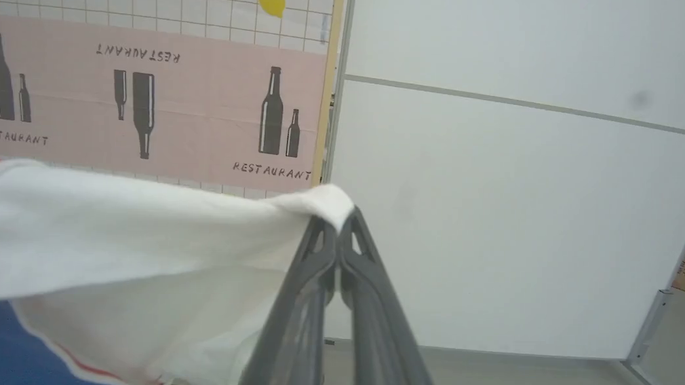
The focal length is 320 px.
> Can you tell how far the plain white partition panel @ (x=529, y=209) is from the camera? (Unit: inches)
I'd estimate 31.1 in.
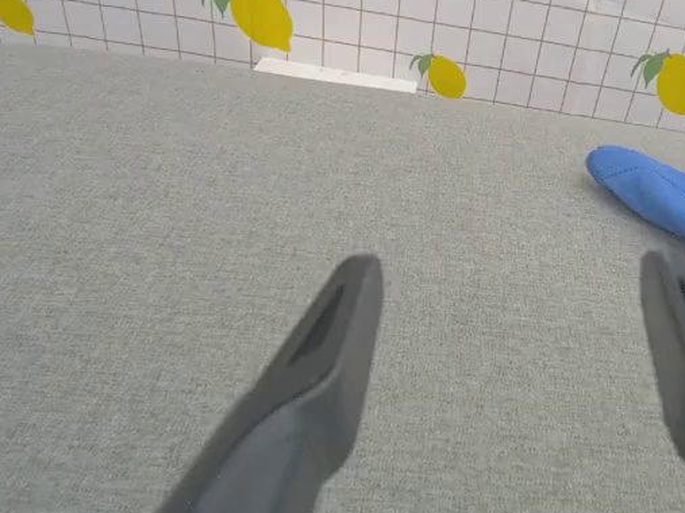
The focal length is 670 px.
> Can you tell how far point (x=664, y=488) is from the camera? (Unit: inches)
I'd estimate 7.4 in.
